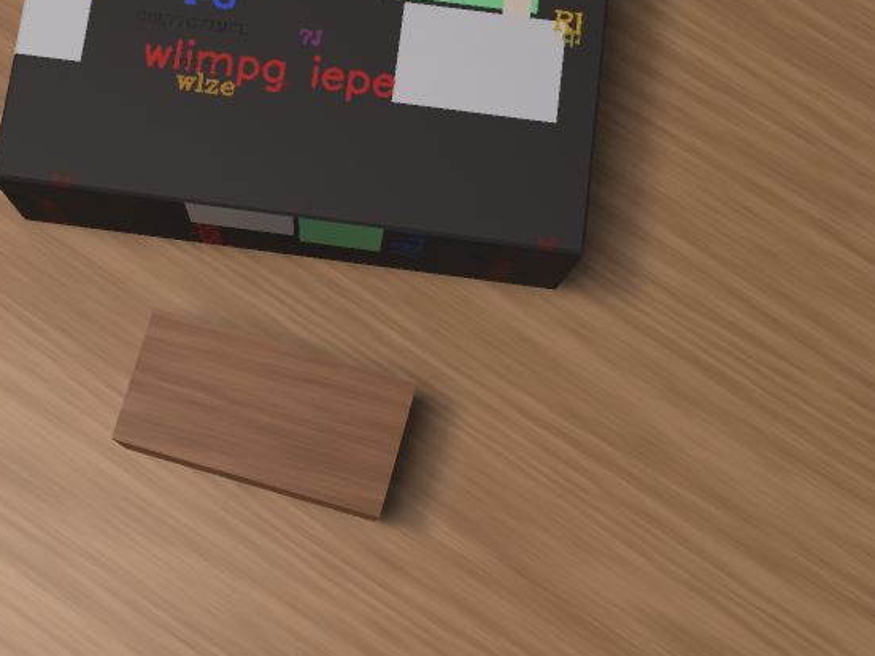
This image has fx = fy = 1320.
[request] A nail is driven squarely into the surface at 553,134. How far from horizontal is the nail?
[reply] Around 90°.
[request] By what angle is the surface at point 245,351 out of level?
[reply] Around 0°.
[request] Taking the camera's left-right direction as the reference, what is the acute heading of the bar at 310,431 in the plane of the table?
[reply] Around 15°.
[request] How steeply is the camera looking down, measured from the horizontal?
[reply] Around 78°.
